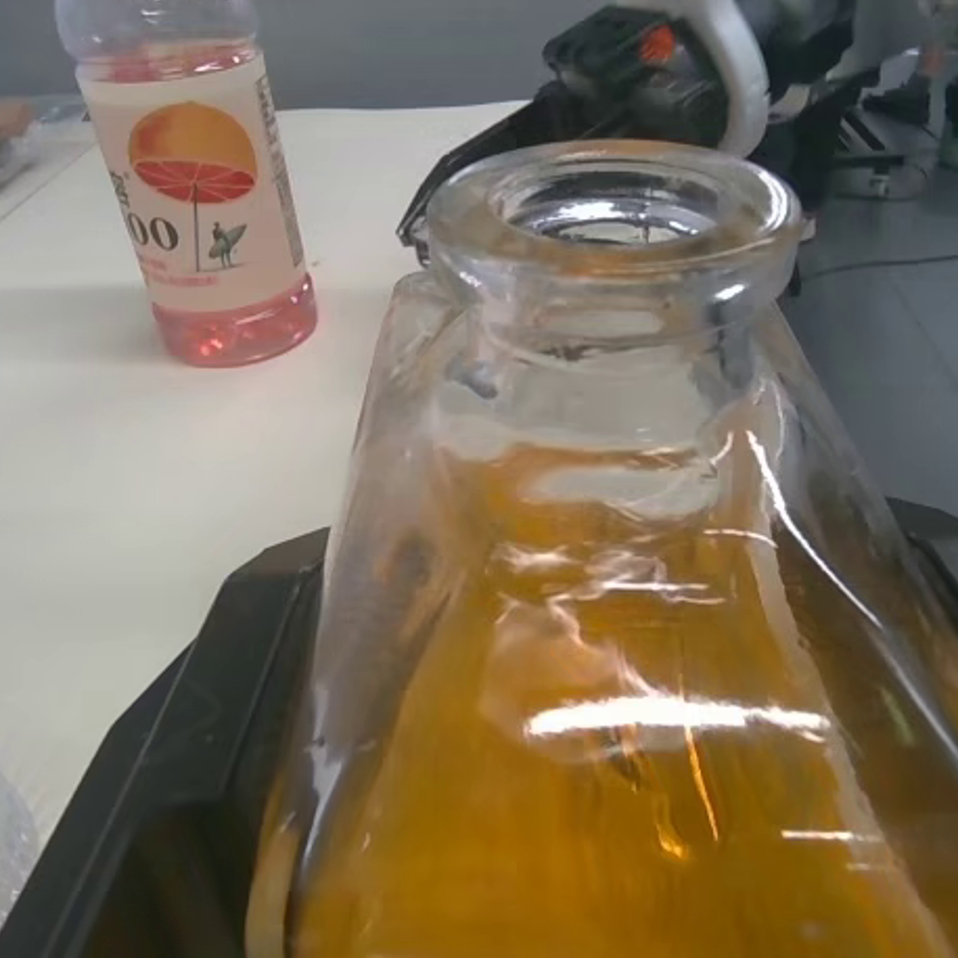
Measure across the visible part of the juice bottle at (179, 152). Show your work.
Actual size ≈ 6.0 cm
Endpoints: (112, 175), (275, 121)
Size in pixels = √((275 - 112)² + (175 - 121)²) = 172 px
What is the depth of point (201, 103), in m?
0.273
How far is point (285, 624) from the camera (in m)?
0.068
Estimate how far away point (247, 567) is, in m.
0.077
